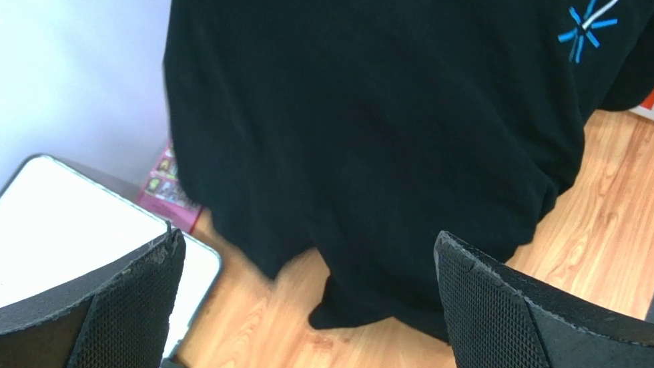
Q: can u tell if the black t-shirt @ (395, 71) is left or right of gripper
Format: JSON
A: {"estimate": "right"}
